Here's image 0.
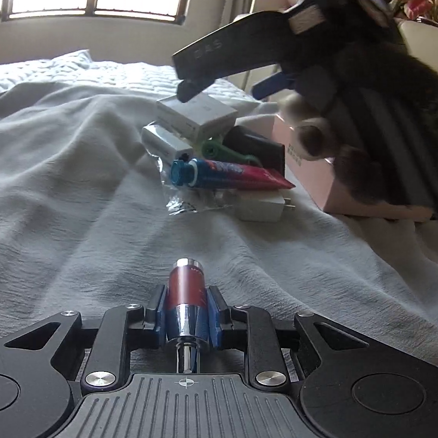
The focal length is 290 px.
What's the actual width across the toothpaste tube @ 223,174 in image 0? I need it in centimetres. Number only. 2.3
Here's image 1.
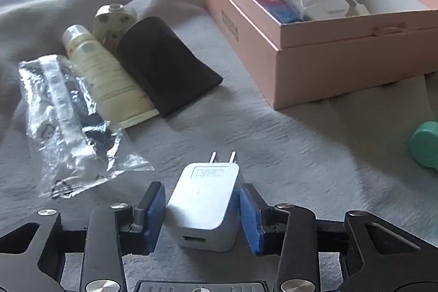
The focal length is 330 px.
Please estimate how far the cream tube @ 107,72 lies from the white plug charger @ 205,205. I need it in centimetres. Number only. 15.3
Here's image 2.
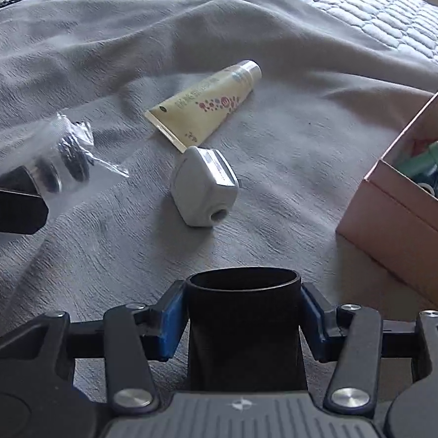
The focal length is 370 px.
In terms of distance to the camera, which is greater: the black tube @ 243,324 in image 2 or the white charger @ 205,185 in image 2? white charger
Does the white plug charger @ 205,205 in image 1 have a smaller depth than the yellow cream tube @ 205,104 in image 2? yes
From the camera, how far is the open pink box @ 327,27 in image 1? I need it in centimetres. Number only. 20.6
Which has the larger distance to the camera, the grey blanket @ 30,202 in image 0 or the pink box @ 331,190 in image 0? pink box
